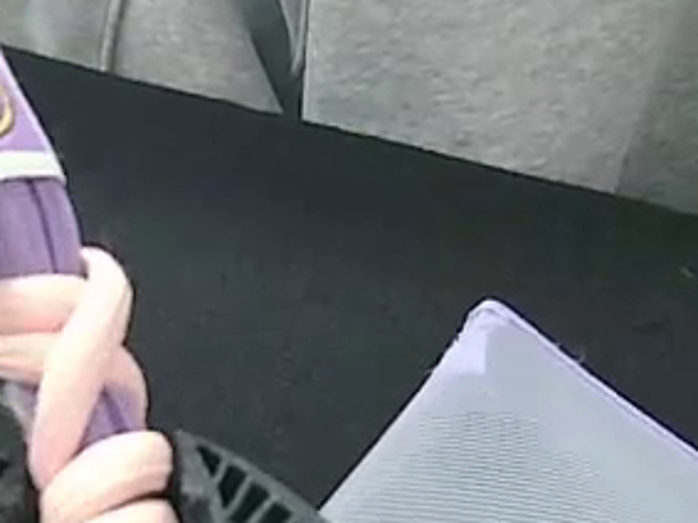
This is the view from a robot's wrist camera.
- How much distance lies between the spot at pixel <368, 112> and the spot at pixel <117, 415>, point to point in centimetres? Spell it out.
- thirty-nine centimetres
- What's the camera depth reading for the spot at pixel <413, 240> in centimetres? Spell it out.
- forty centimetres
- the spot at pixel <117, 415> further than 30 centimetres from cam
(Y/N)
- N
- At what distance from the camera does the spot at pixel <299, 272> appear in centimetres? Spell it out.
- thirty-nine centimetres
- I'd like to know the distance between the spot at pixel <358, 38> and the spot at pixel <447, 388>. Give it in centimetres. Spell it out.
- twenty centimetres
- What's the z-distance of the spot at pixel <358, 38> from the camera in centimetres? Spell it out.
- forty-nine centimetres
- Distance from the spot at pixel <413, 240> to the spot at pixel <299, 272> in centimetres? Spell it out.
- four centimetres
